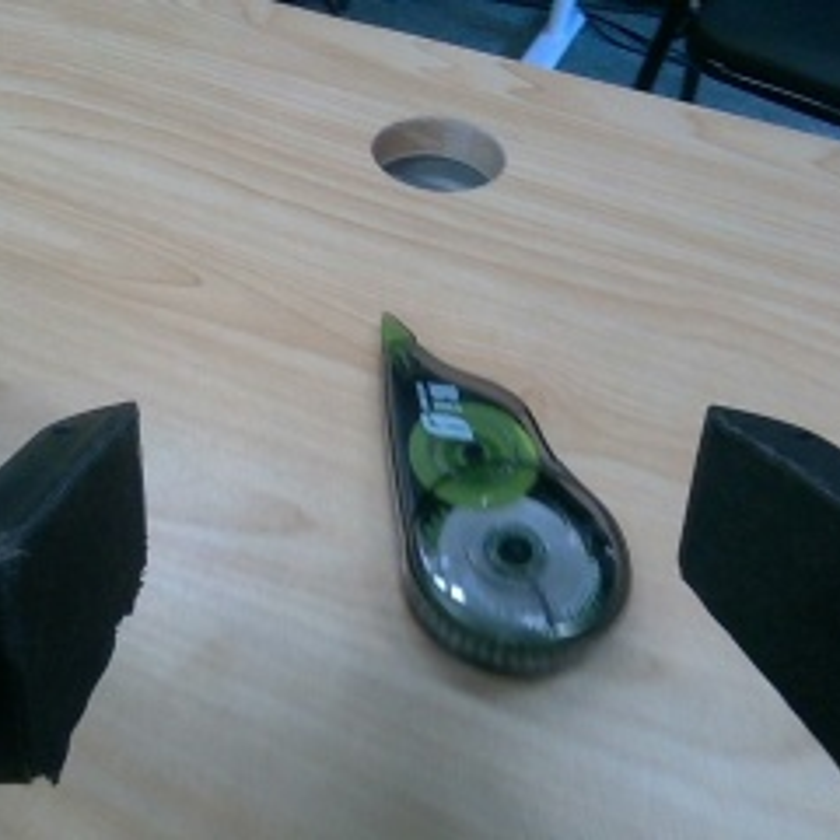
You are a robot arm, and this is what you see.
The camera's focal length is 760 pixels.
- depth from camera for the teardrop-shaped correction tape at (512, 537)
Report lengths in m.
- Roughly 0.166 m
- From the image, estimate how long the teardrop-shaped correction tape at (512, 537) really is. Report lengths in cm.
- Roughly 7.2 cm
